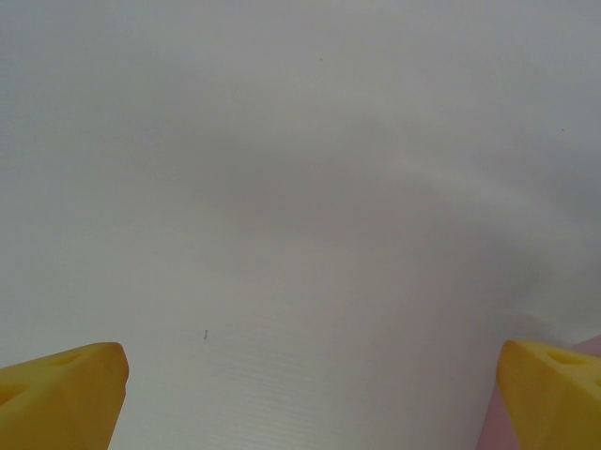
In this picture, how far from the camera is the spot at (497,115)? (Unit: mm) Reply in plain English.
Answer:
The depth is 332 mm.
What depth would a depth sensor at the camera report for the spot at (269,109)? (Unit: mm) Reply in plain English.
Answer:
I'd estimate 285 mm.
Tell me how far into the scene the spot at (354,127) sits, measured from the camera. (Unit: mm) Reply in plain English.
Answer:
297 mm.
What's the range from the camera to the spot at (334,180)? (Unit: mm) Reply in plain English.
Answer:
Roughly 281 mm from the viewpoint.
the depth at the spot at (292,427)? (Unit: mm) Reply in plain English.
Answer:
Looks like 228 mm.
